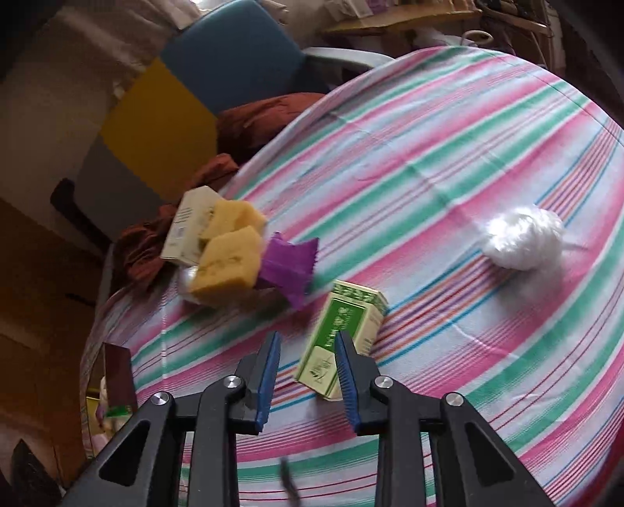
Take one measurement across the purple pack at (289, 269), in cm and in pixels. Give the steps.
True span ≈ 4.4 cm
Opposite edges: (261, 263), (313, 275)
Span in the image = sqrt((313 - 261)^2 + (275 - 263)^2) = 53 px
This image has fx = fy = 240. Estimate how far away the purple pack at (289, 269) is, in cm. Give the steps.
Distance = focal length * true span / span in the image = 240 * 4.4 / 53 = 19.9 cm
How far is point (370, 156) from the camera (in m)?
0.22
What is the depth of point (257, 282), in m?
0.19
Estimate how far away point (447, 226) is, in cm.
15.8
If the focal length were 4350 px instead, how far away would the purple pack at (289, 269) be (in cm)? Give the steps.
Distance = focal length * true span / span in the image = 4350 * 4.4 / 53 = 361.1 cm
